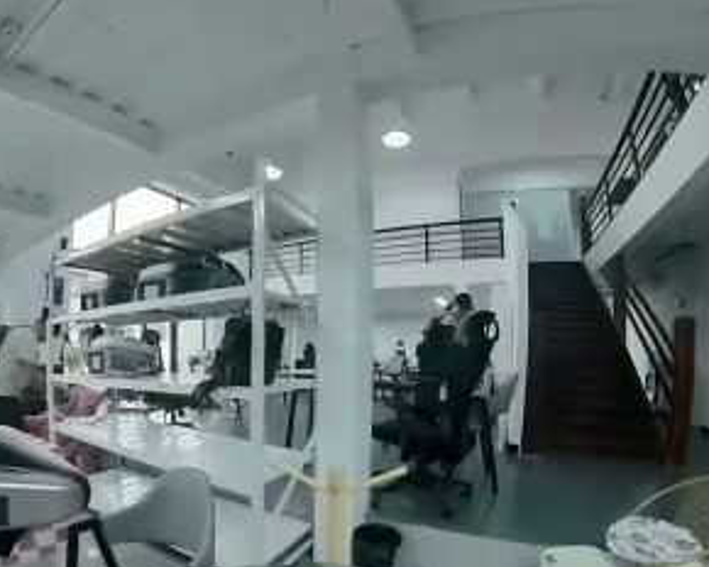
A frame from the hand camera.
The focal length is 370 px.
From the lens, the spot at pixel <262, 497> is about 1.31 m away.
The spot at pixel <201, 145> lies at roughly 2.50 m from the camera.
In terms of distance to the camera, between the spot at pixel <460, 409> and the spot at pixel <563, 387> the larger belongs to the spot at pixel <563, 387>.
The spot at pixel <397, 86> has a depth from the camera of 2.06 m.
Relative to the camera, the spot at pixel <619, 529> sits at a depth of 1.16 m.
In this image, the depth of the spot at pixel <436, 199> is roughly 7.50 m.
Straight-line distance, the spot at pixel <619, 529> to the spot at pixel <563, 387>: 2.62 m.
